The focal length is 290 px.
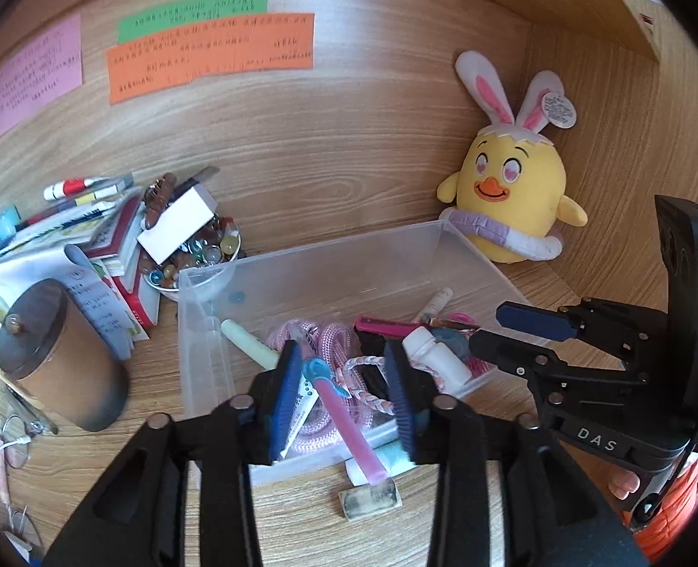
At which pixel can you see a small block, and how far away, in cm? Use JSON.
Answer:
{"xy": [367, 496], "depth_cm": 15.3}

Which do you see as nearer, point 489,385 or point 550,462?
point 550,462

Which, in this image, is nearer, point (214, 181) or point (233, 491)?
point (233, 491)

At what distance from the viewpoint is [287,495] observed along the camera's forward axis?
157mm

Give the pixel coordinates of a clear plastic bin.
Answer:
(307, 254)

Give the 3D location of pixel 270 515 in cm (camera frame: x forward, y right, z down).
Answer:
(14.4, -5.3, 16.2)

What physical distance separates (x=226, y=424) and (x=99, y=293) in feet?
0.696

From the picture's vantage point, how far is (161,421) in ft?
0.211

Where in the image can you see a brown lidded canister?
(61,352)

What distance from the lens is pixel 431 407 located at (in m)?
0.078

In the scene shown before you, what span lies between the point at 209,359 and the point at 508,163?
359 millimetres

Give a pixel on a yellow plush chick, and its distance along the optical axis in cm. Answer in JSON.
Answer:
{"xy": [516, 199], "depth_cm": 26.9}

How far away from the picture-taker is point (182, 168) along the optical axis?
243 mm

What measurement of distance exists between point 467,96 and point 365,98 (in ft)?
0.496

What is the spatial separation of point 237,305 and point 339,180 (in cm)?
19.0

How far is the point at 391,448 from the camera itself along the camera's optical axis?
0.179 m

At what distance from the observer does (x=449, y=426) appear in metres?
0.070

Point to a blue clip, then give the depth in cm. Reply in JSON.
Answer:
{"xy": [317, 370], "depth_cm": 17.2}

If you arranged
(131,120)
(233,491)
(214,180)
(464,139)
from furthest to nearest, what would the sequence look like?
1. (464,139)
2. (214,180)
3. (131,120)
4. (233,491)

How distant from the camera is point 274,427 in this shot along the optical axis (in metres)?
0.073

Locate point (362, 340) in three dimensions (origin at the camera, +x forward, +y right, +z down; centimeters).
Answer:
(22.6, 1.1, 4.6)

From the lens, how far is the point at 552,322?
14.5 cm
